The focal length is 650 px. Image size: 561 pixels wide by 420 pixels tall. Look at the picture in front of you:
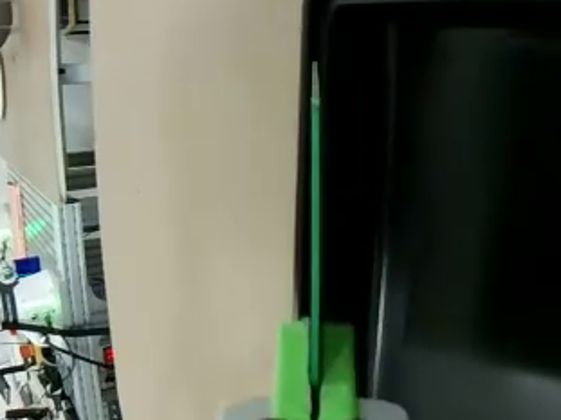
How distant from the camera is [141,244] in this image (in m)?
0.48

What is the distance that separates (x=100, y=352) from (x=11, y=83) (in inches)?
33.50

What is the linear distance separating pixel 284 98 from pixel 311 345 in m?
0.16

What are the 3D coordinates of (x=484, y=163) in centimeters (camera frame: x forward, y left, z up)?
(19.0, -6.2, 1.4)

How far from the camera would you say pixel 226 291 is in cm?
36.2

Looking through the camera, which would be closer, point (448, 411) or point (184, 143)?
point (448, 411)

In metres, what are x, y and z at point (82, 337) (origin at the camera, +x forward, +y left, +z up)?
(1.549, 0.499, -0.323)

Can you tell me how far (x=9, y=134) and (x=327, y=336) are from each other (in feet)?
6.56

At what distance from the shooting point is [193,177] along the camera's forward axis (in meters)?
0.38

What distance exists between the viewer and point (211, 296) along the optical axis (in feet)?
1.25

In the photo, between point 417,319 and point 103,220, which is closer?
point 417,319

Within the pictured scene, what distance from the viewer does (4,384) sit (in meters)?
2.33

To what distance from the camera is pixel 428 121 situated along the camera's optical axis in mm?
209

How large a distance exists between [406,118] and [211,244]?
184 millimetres

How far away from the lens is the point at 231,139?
33.3cm

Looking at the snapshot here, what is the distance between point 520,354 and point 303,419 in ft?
0.30

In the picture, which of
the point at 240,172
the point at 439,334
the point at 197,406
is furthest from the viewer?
the point at 197,406

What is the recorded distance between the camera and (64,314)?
151.6 cm

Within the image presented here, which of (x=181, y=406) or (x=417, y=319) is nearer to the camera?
(x=417, y=319)

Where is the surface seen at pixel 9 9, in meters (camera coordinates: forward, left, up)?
(1.671, 0.778, 0.564)

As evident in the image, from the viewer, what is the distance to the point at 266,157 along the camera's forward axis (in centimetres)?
30.6

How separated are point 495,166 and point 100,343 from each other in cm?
156.4

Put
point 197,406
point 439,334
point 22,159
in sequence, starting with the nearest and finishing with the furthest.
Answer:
point 439,334
point 197,406
point 22,159
